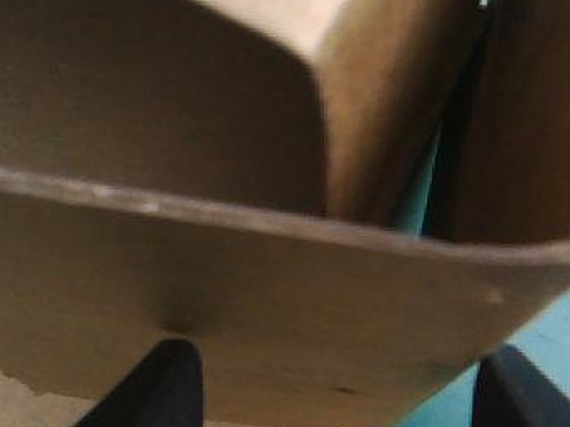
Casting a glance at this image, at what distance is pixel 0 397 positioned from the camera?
0.260m

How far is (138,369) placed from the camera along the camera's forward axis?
10.8 centimetres

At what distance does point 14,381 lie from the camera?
10.27 inches

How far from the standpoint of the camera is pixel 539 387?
103mm

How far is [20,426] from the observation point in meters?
0.258

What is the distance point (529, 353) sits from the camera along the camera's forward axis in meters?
0.251

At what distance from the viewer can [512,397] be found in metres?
0.100

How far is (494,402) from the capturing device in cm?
10.5

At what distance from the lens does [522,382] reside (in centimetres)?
10.5
